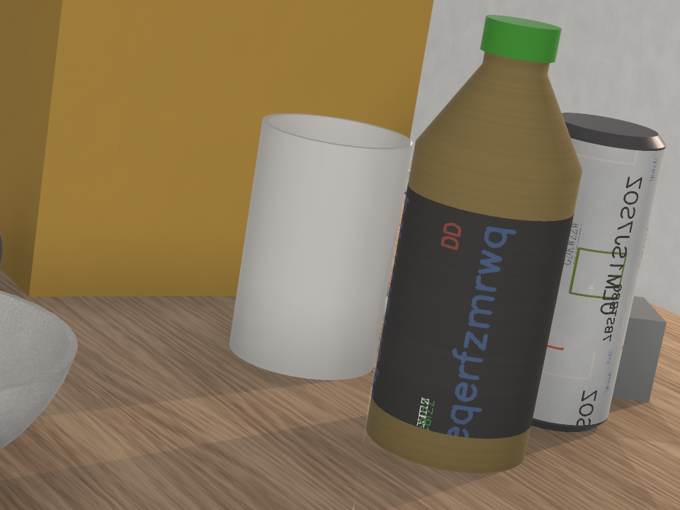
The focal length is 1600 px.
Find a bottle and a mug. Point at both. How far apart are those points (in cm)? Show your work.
Bottle: pixel (479, 263), depth ≈ 61.6 cm
Mug: pixel (319, 245), depth ≈ 70.1 cm
Difference in the image plane ≈ 6.3 cm
Depth difference = 70.1 - 61.6 = 8.5 cm
Total distance = sqrt(difference in the image plane^2 + depth difference^2) = sqrt(6.3^2 + 8.5^2) = 10.6 cm
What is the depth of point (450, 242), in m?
0.618
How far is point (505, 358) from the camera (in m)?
0.628
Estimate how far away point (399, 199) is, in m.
0.718
